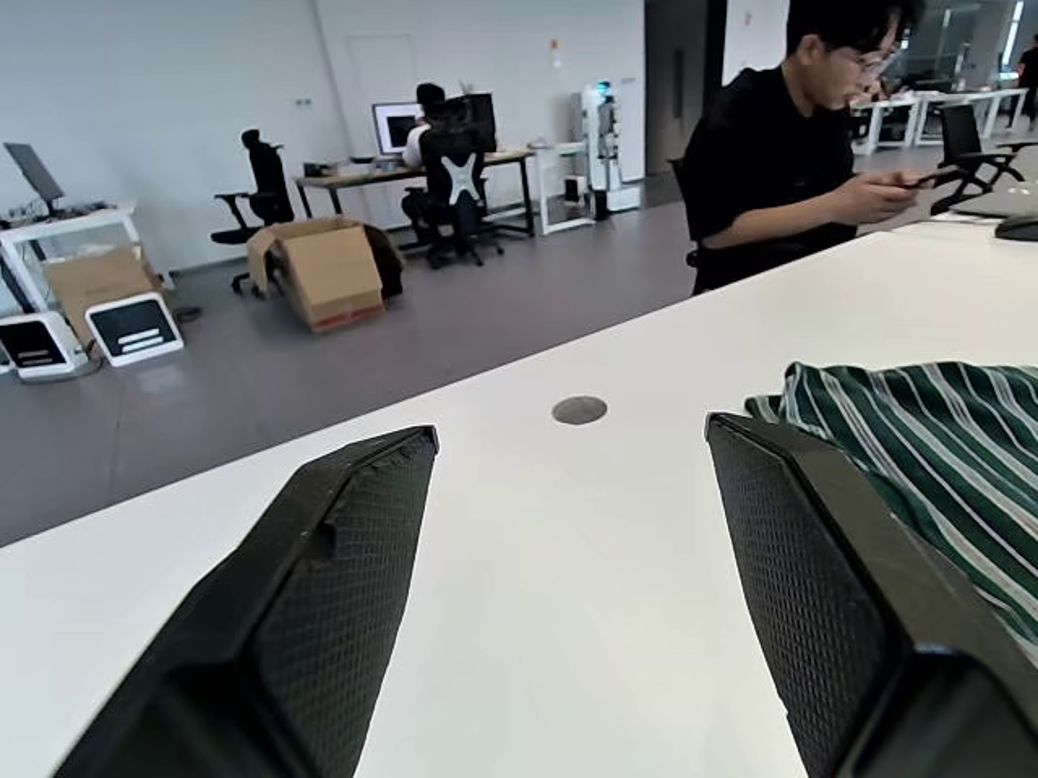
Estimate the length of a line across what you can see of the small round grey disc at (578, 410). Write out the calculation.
Real size: about 5.5 cm
Opposite edges: (550, 413), (607, 407)
Size in the image = sqrt((607 - 550)^2 + (413 - 407)^2) = 57 px
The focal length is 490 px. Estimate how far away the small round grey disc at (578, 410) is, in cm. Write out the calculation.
Depth = focal length * real size / size in the image = 490 * 5.5 / 57 = 47.3 cm
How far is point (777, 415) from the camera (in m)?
0.395
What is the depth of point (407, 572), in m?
0.089
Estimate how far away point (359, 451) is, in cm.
7.7
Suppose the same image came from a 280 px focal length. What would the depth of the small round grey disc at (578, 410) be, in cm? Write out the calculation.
Depth = focal length * real size / size in the image = 280 * 5.5 / 57 = 27.0 cm
